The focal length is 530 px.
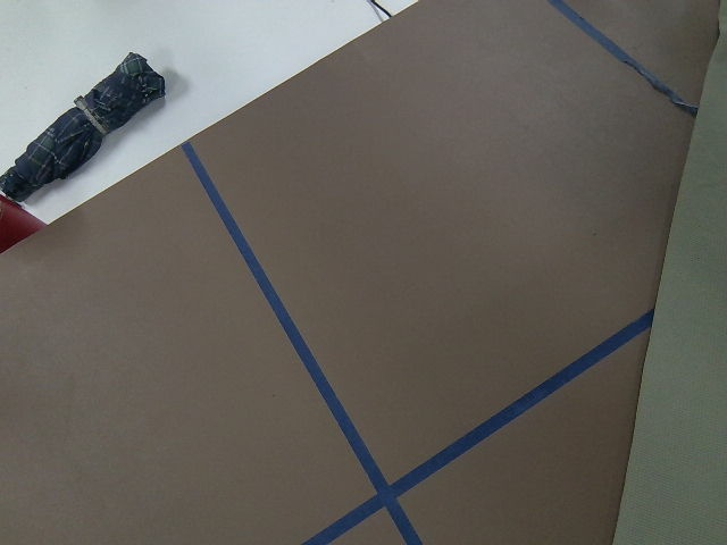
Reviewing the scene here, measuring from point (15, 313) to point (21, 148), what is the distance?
0.330m

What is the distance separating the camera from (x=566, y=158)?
473 mm

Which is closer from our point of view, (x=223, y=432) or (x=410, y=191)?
(x=223, y=432)

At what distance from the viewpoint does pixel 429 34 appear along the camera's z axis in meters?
0.553

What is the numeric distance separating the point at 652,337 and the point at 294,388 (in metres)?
0.283

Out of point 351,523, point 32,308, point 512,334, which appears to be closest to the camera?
point 351,523

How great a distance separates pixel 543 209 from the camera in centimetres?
45.8

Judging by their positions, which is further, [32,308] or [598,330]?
[32,308]

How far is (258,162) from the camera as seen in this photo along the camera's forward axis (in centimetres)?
52.7

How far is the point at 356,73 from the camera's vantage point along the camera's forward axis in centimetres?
54.9

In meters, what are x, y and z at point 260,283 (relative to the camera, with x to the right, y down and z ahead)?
(-0.093, 0.007, 0.477)

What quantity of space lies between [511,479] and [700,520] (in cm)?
12.5

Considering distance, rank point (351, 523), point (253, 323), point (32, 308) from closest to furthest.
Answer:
point (351, 523), point (253, 323), point (32, 308)

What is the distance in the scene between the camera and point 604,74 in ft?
1.636

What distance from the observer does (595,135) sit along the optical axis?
47.6 cm

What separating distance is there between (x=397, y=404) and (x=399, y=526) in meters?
0.087

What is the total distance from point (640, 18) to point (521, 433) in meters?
0.419

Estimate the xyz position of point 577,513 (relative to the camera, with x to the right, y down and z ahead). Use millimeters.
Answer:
(149, 167, 368)

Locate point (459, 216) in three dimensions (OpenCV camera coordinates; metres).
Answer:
(0.085, -0.053, 0.468)

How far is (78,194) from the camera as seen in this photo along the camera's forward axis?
676 millimetres

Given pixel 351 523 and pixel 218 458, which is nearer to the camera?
pixel 351 523

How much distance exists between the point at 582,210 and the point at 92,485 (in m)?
0.469

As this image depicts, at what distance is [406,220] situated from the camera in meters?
0.476
